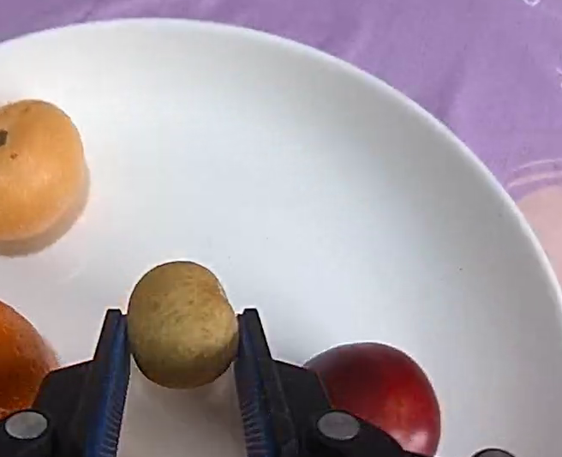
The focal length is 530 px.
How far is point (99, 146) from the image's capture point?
171mm

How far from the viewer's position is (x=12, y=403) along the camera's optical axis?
10.3 cm

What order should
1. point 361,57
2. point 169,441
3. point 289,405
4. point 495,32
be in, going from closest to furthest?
point 289,405, point 169,441, point 361,57, point 495,32

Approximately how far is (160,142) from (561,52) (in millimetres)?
227

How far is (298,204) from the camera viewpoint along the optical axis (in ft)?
0.566

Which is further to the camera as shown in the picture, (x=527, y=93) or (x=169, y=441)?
(x=527, y=93)

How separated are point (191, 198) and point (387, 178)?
6.5cm

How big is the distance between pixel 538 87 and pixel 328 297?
0.541 ft

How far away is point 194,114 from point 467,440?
0.137 meters

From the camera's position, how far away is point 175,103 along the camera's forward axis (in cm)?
17.5

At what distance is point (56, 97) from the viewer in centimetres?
16.8

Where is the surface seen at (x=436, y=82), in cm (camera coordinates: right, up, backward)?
(7.3, 6.4, -22.7)

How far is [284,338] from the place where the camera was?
6.13 inches

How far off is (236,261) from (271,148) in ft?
0.130

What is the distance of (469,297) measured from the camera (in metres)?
0.153

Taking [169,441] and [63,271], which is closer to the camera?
[169,441]

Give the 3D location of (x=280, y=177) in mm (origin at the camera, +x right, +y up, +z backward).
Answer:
(0, 17, -175)

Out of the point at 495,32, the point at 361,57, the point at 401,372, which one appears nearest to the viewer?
the point at 401,372

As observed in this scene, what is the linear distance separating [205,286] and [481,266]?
8.7cm

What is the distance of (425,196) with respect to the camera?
0.162m

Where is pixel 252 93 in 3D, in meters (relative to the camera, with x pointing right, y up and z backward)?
(-0.009, 0.046, -0.174)

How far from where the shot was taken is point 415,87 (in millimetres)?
223

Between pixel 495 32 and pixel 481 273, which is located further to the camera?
pixel 495 32
